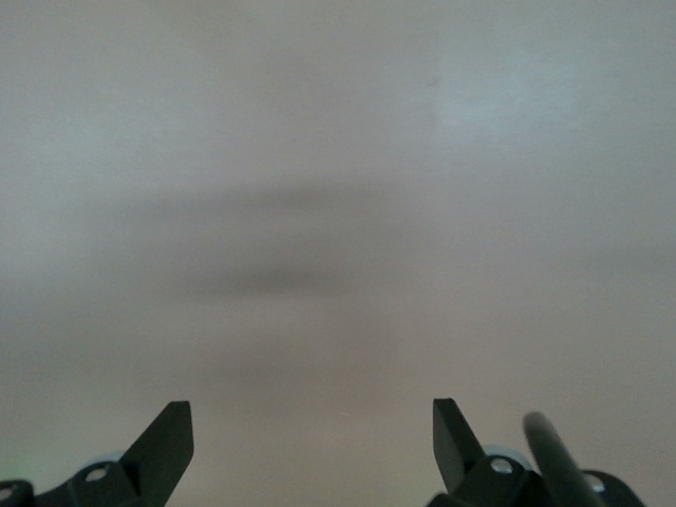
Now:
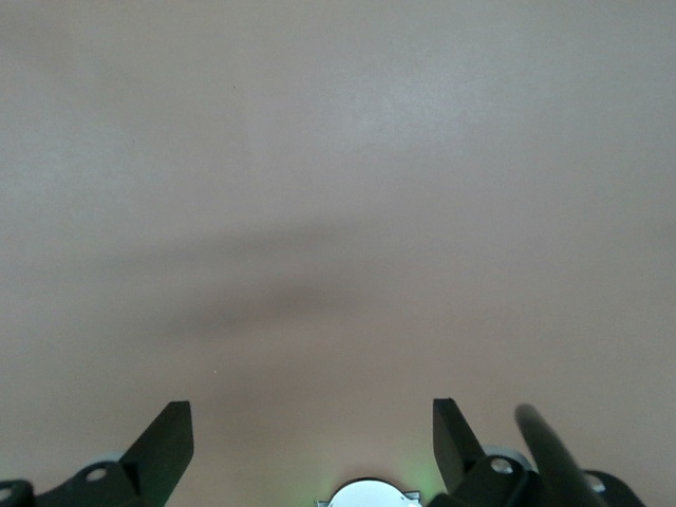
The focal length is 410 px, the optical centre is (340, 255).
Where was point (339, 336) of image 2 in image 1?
[501, 400]
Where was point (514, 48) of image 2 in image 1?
out of view
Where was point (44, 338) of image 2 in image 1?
[157, 354]
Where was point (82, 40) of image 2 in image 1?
[251, 17]
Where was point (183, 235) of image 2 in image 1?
[334, 261]
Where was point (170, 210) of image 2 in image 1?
[323, 231]
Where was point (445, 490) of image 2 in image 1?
on the gripper
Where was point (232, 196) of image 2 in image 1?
[402, 223]
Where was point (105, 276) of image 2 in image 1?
[234, 296]
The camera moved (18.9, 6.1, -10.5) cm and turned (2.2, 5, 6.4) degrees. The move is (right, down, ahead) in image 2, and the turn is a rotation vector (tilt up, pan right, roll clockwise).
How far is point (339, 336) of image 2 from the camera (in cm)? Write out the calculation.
Match in image 1: (501, 400)
Lens distortion: small
With the camera's turn undone = (501, 400) rotated by (-2.2, -5, -6.4) degrees = (478, 396)
Disparity in x = 478 - 339 = 139 px
Pixels from centre = 478 - 340 = 138 px
Depth = (focal length * move right - pixels from centre * move ahead) / disparity = (410 * 18.9 - 138 * (-10.5)) / 139 = (7749 - (-1449)) / 139 = 9198 / 139 = 66.2 cm
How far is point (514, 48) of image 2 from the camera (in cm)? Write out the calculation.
Match in image 1: out of view, so can't triangulate
Depth: about 55.5 cm
